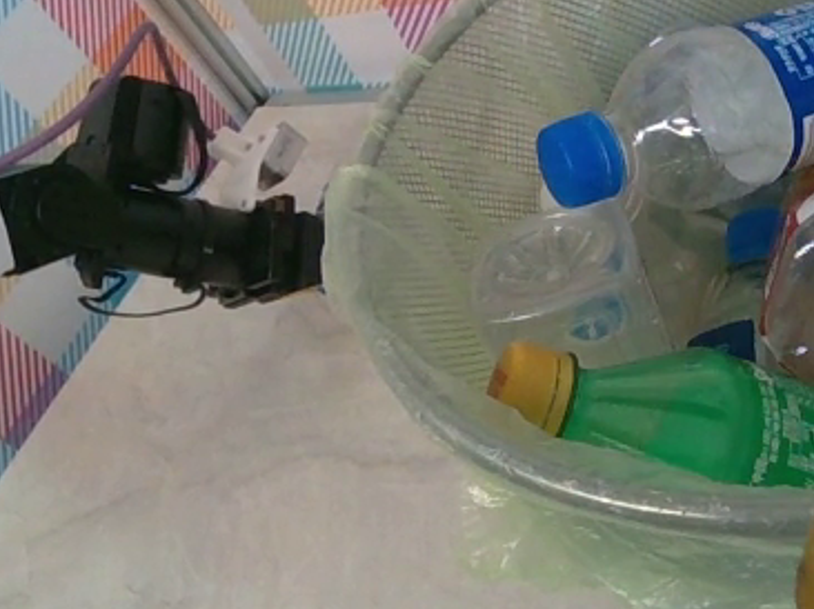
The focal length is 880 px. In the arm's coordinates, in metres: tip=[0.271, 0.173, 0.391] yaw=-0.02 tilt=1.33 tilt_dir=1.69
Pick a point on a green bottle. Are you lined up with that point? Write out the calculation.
Green bottle: pixel (699, 410)
Where the gripper would land, going straight down: below the image
Offset right in the image ≈ 0.030 m
Offset up in the image ≈ 0.097 m
Image right, in the arm's axes = (cos(yaw), sin(yaw)) = (cos(-0.02), sin(-0.02)) = (1.000, -0.020)
Image up, in the arm's axes = (-sin(yaw), cos(yaw)) = (0.020, 1.000)
Move = offset right * image right + offset up * image up = 0.030 * (1.000, -0.020) + 0.097 * (0.020, 1.000) = (0.032, 0.096) m
New position = tip + move = (0.271, 0.173) + (0.032, 0.096) = (0.303, 0.269) m
Length of the move = sqrt(0.032^2 + 0.096^2) = 0.101 m
Lined up (within 0.02 m)? 0.101 >= 0.02, so no
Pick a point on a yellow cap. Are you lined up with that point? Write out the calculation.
Yellow cap: pixel (534, 376)
Where the gripper would land, going straight down: below the image
Offset right in the image ≈ -0.007 m
Offset up in the image ≈ 0.107 m
Image right, in the arm's axes = (cos(yaw), sin(yaw)) = (cos(-0.02), sin(-0.02)) = (1.000, -0.020)
Image up, in the arm's axes = (-sin(yaw), cos(yaw)) = (0.020, 1.000)
Move = offset right * image right + offset up * image up = -0.007 * (1.000, -0.020) + 0.107 * (0.020, 1.000) = (-0.005, 0.107) m
New position = tip + move = (0.271, 0.173) + (-0.005, 0.107) = (0.266, 0.280) m
Length of the move = sqrt((-0.005)^2 + 0.107^2) = 0.107 m
Lined up (within 0.02 m)? 0.107 >= 0.02, so no
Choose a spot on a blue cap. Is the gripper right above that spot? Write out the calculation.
Blue cap: pixel (579, 147)
Where the gripper would land, going straight down: below the image
Offset right in the image ≈ 0.023 m
Offset up in the image ≈ 0.187 m
Image right, in the arm's axes = (cos(yaw), sin(yaw)) = (cos(-0.02), sin(-0.02)) = (1.000, -0.020)
Image up, in the arm's axes = (-sin(yaw), cos(yaw)) = (0.020, 1.000)
Move = offset right * image right + offset up * image up = 0.023 * (1.000, -0.020) + 0.187 * (0.020, 1.000) = (0.027, 0.187) m
New position = tip + move = (0.271, 0.173) + (0.027, 0.187) = (0.298, 0.360) m
Length of the move = sqrt(0.027^2 + 0.187^2) = 0.189 m
Lined up (within 0.02 m)? 0.189 >= 0.02, so no
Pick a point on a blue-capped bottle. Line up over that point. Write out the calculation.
Blue-capped bottle: pixel (719, 110)
Where the gripper would land, going straight down: below the image
Offset right in the image ≈ 0.068 m
Offset up in the image ≈ 0.189 m
Image right, in the arm's axes = (cos(yaw), sin(yaw)) = (cos(-0.02), sin(-0.02)) = (1.000, -0.020)
Image up, in the arm's axes = (-sin(yaw), cos(yaw)) = (0.020, 1.000)
Move = offset right * image right + offset up * image up = 0.068 * (1.000, -0.020) + 0.189 * (0.020, 1.000) = (0.072, 0.188) m
New position = tip + move = (0.271, 0.173) + (0.072, 0.188) = (0.343, 0.361) m
Length of the move = sqrt(0.072^2 + 0.188^2) = 0.201 m
Lined up before the move (within 0.02 m)? 0.201 >= 0.02, so no
